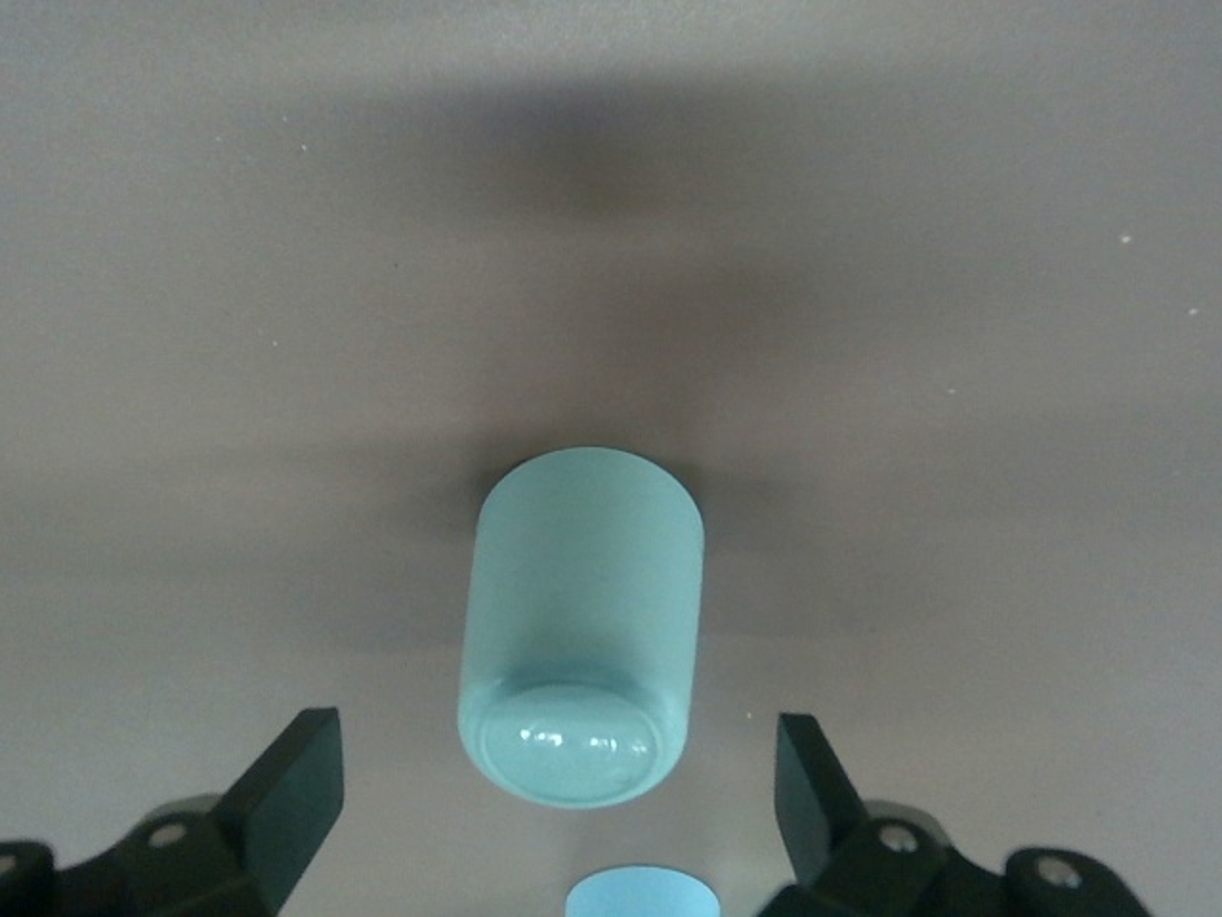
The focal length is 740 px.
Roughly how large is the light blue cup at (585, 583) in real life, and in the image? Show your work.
Physical size ≈ 10.1 cm
Opposite edges: (564, 807), (599, 448)
Size in pixels = √((599 - 564)² + (807 - 448)²) = 361 px
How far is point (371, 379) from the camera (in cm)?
21.9
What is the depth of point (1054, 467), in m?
0.229
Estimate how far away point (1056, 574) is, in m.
0.250
